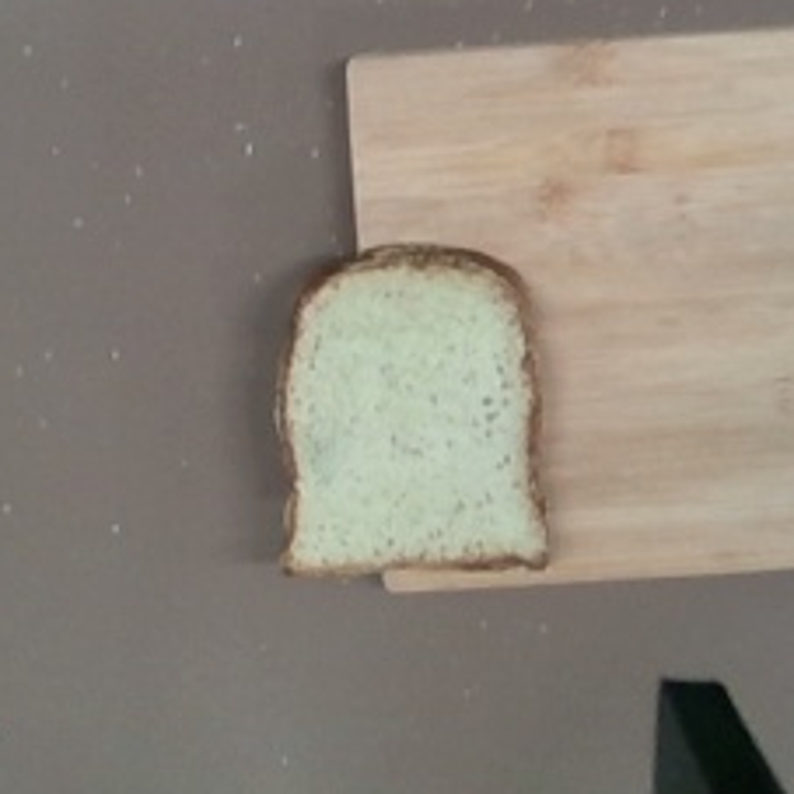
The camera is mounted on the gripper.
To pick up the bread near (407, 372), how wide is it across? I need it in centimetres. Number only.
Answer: 10.7
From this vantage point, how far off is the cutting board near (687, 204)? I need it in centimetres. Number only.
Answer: 55.8
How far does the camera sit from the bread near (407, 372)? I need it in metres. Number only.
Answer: 0.559
